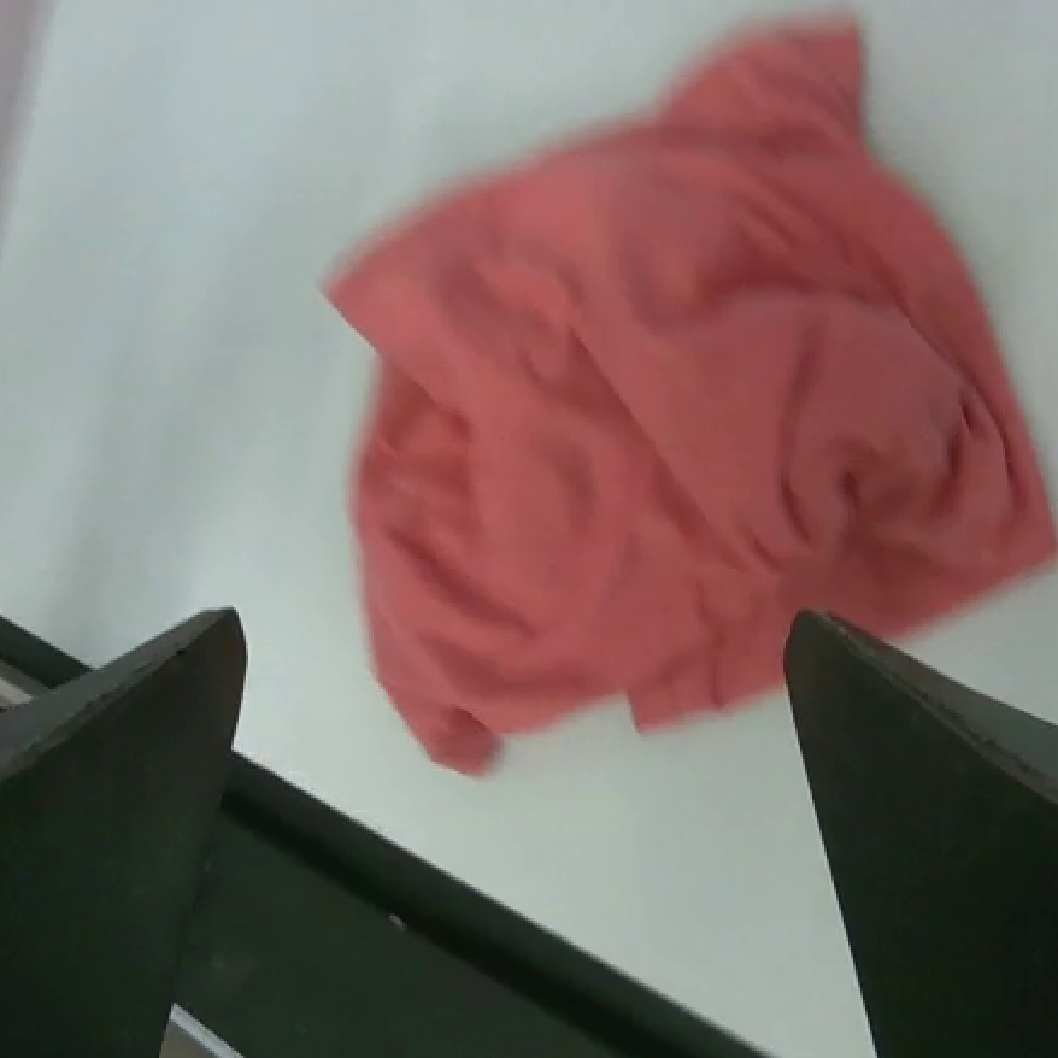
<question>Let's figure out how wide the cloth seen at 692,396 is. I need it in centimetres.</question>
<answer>approximately 27.1cm</answer>
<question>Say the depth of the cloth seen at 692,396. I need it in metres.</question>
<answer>approximately 0.341m</answer>
